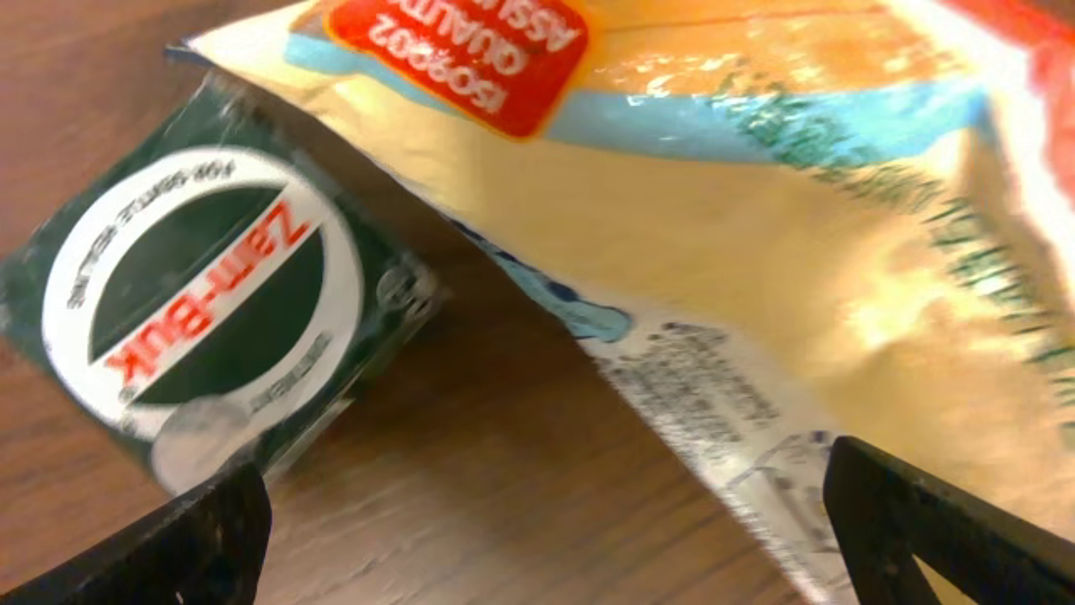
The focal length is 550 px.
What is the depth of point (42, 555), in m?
0.119
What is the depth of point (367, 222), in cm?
11.5
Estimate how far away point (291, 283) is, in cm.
10.9
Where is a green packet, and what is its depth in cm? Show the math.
Location: (210, 291)
Endpoints: (94, 419), (324, 175)
Size in pixels = √((324 - 94)² + (419 - 175)²) = 335 px
Actual size ≈ 6.3 cm
Distance from the camera = focal length × actual size / size in pixels = 550 × 6.3 / 335 = 10.3 cm
